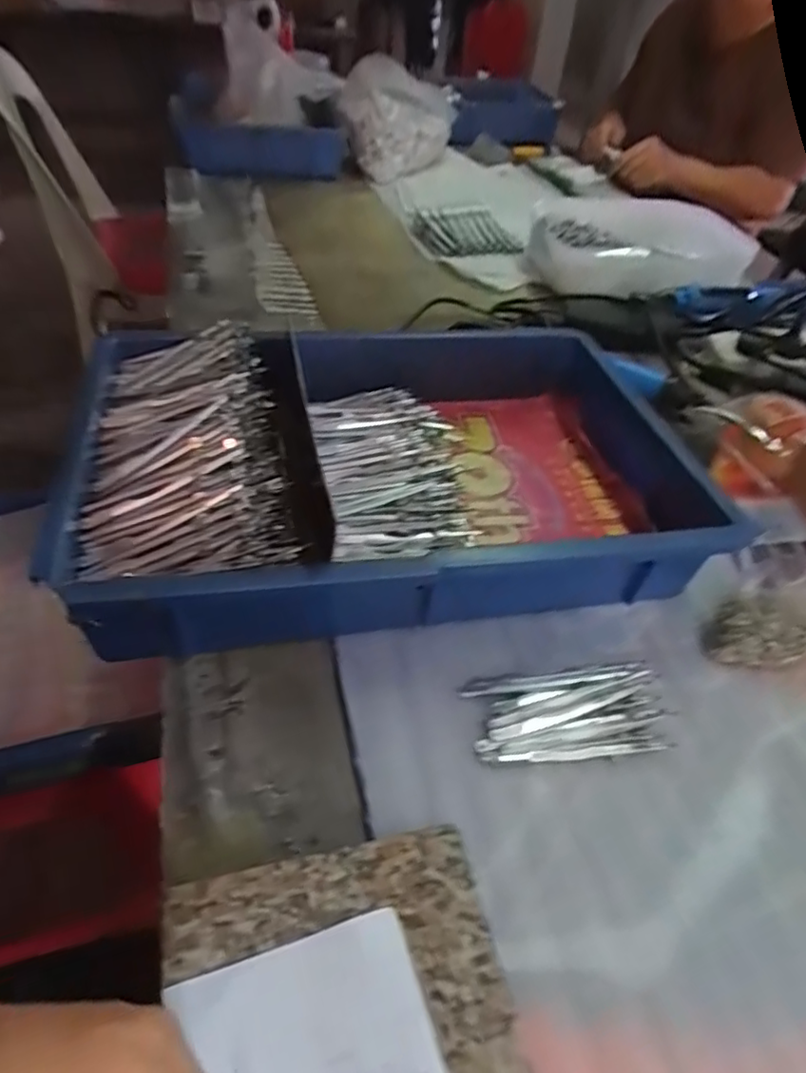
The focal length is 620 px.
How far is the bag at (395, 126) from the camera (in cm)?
109.3
